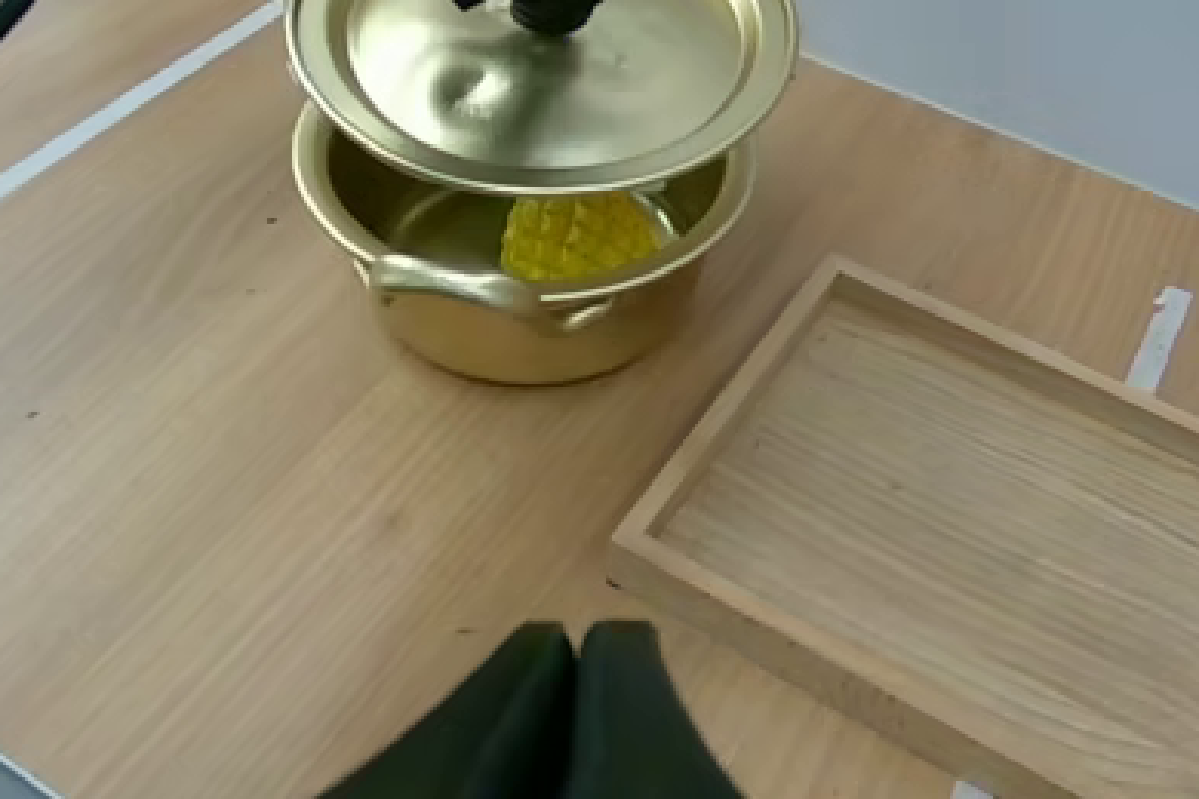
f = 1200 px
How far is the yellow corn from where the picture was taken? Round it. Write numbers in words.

forty-two centimetres

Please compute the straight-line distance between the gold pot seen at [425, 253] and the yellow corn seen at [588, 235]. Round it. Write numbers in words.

nine centimetres

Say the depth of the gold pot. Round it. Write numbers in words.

forty-seven centimetres

